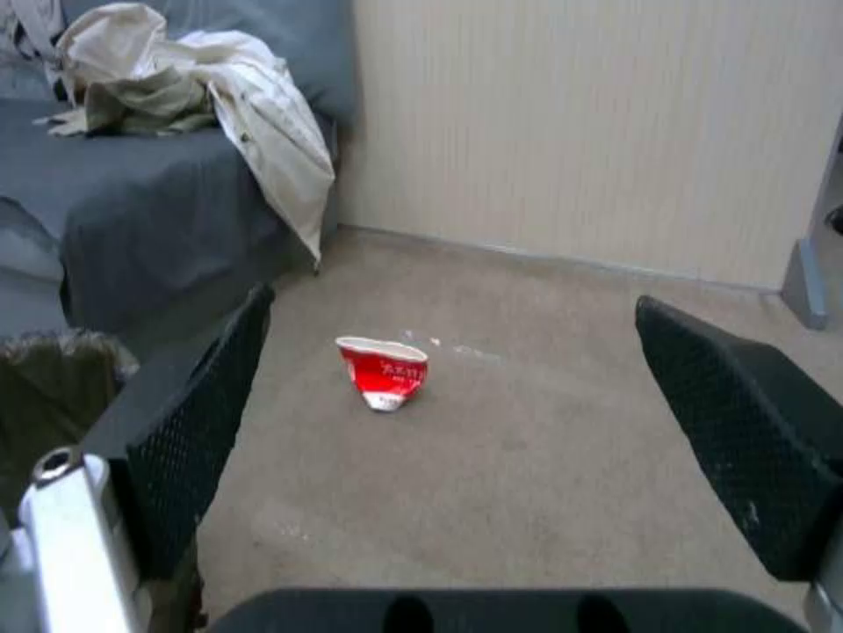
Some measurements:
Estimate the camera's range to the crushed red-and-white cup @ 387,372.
28.2 inches

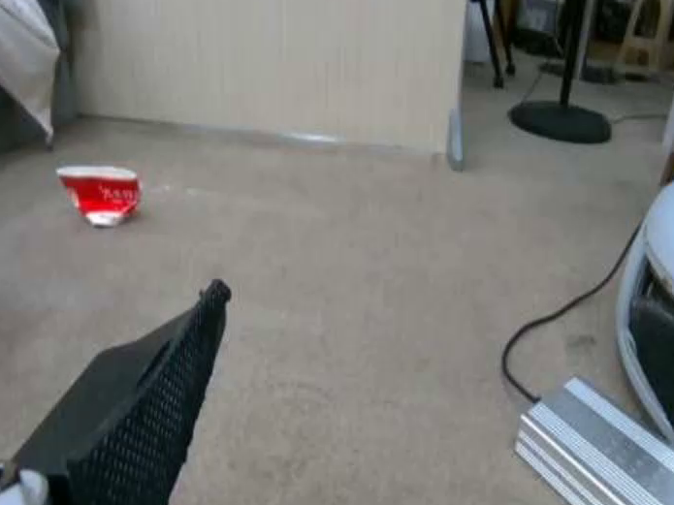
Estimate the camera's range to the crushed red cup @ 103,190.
37.6 inches

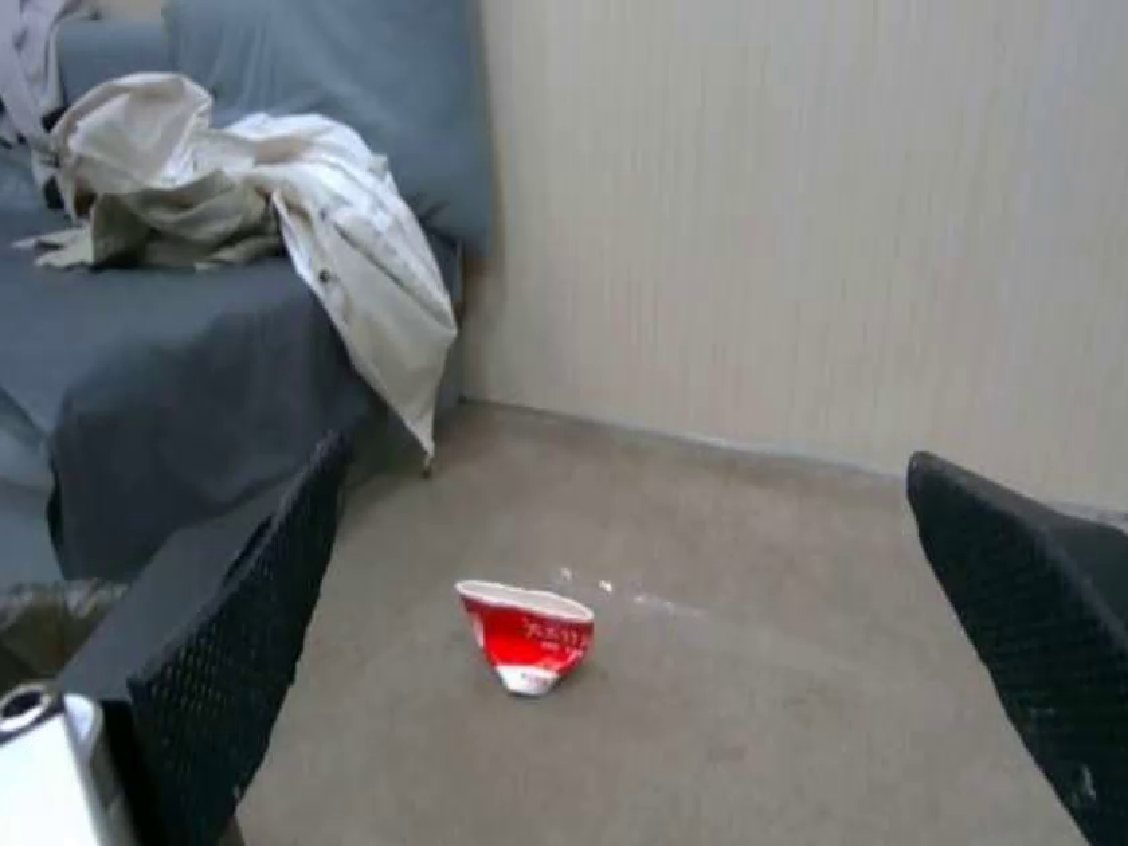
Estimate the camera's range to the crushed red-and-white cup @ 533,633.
28.4 inches

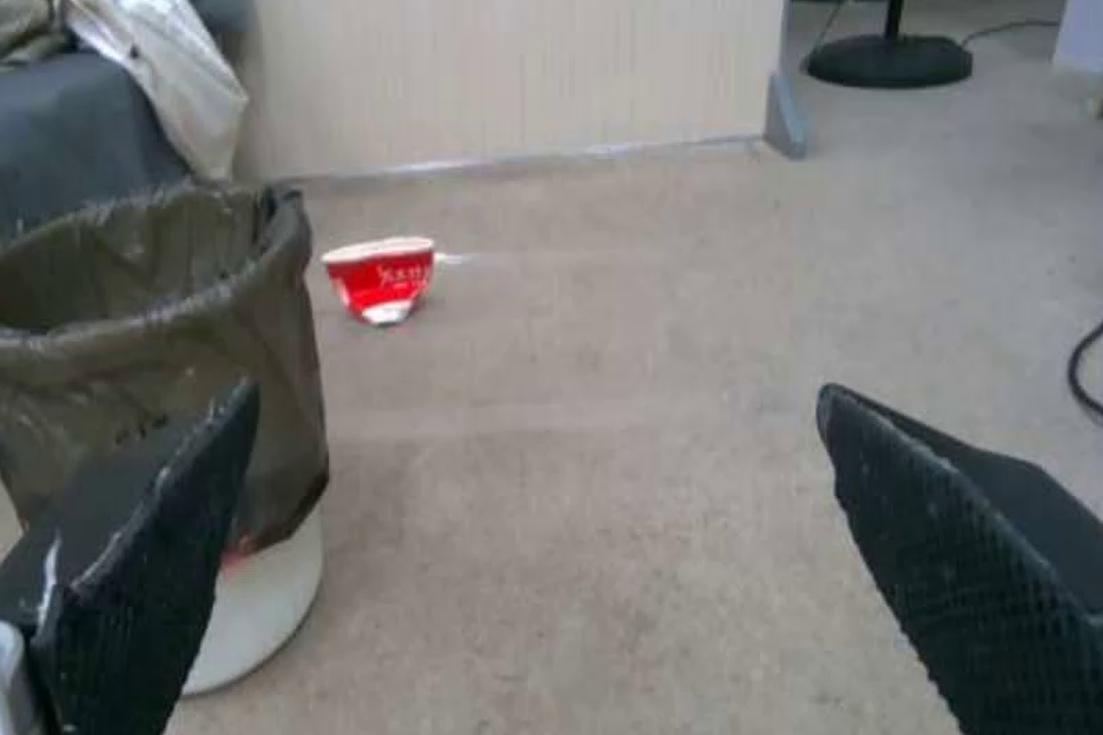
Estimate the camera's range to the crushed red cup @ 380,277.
37.5 inches

